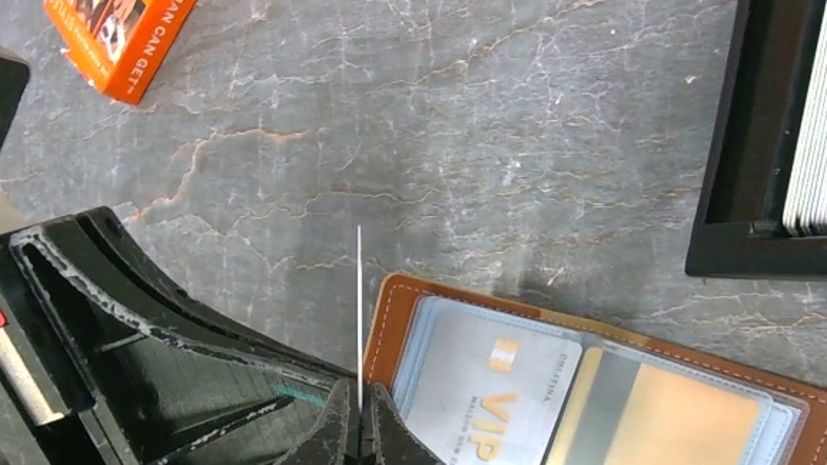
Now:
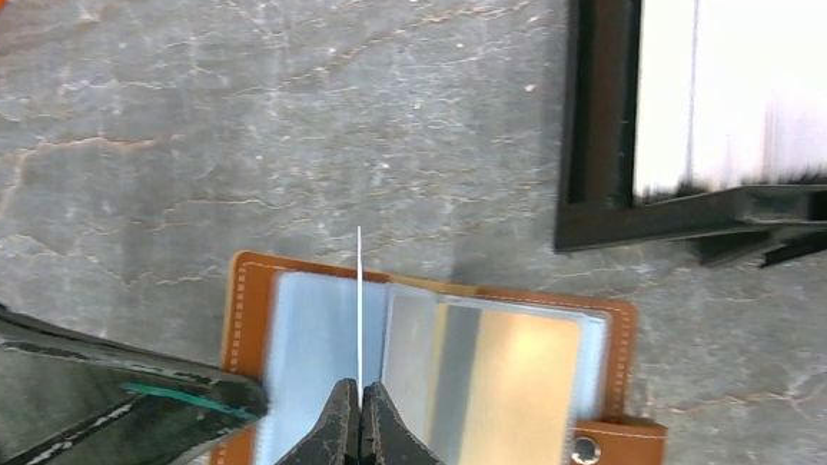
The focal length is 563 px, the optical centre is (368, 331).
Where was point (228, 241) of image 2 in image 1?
[360, 232]
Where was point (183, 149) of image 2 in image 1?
[328, 142]
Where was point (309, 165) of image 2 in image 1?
[442, 161]
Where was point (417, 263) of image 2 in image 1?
[540, 270]
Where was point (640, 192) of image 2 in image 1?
[792, 220]
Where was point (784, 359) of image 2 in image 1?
out of view
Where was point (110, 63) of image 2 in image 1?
[272, 59]
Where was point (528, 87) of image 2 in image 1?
[688, 79]
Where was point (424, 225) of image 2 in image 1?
[551, 229]
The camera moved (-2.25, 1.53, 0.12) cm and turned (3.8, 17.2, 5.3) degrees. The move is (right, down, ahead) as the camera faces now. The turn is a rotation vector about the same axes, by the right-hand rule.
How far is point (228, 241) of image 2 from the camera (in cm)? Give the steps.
Match in image 1: (360, 232)
Lens distortion: small
Corrected for the turn = (360, 232) rotated by (-3.8, -17.2, -5.3) degrees = (178, 275)
Disparity in x = 178 − 228 = -50 px
Pixels from centre = 178 − 368 = -190 px
Depth = (focal length × move right − pixels from centre × move ahead) ÷ disparity = (563 × (-2.25) − (-190) × 0.12) ÷ (-50) = (-1266.75 − (-22.8)) ÷ (-50) = -1243.95 ÷ (-50) = 24.9 cm
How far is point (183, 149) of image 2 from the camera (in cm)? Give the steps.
Match in image 1: (328, 142)
Lens distortion: small
Corrected for the turn = (328, 142) rotated by (-3.8, -17.2, -5.3) degrees = (135, 183)
Disparity in x = 135 − 183 = -48 px
Pixels from centre = 135 − 368 = -233 px
Depth = (focal length × move right − pixels from centre × move ahead) ÷ disparity = (563 × (-2.25) − (-233) × 0.12) ÷ (-48) = (-1266.75 − (-27.96)) ÷ (-48) = -1238.79 ÷ (-48) = 25.8 cm
